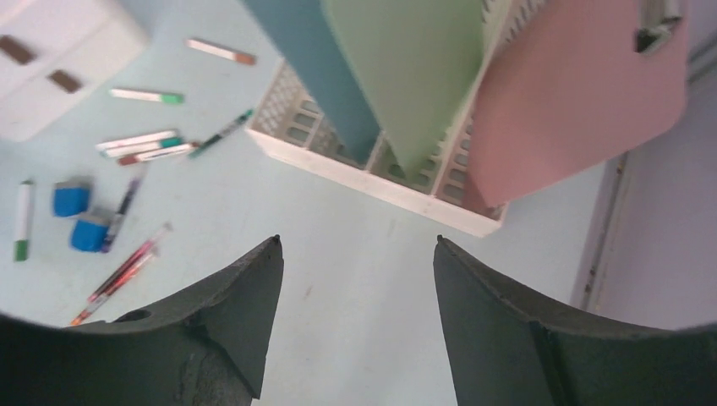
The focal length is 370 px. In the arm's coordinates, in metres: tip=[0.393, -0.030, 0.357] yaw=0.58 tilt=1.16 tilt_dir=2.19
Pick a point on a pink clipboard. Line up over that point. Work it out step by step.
Pink clipboard: at (578, 97)
Where the gripper would land: (380, 284)
Gap right in the image ≈ 0.170 m
Gap up in the image ≈ 0.139 m
Image right, in the arm's axes = (cos(yaw), sin(yaw)) = (cos(0.58), sin(0.58)) = (0.836, 0.548)
Image up, in the arm's axes = (-sin(yaw), cos(yaw)) = (-0.548, 0.836)
Move = gap right × image right + gap up × image up = 0.170 × (0.836, 0.548) + 0.139 × (-0.548, 0.836) = (0.066, 0.209) m
New position = tip + move = (0.393, -0.030) + (0.066, 0.209) = (0.459, 0.179) m
Length of the move = √(0.066² + 0.209²) = 0.219 m
Already lined up (within 0.02 m)? 0.219 ≥ 0.02, so no
